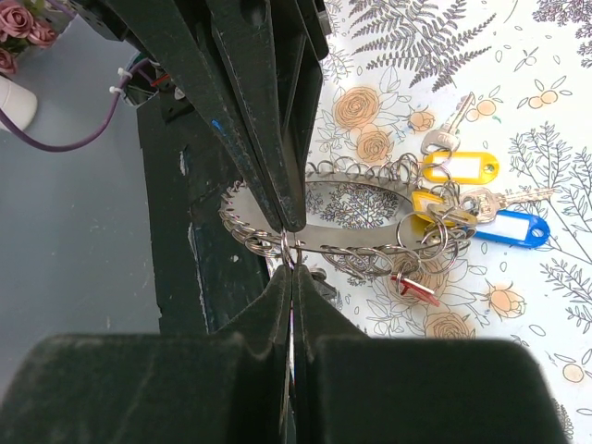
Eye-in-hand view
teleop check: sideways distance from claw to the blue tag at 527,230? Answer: Right by 14.2 centimeters
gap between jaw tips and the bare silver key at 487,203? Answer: Approximately 15.4 centimeters
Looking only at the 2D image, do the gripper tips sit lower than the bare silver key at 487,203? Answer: Yes
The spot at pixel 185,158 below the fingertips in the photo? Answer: No
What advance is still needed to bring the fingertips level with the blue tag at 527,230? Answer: Approximately 5.8 centimeters
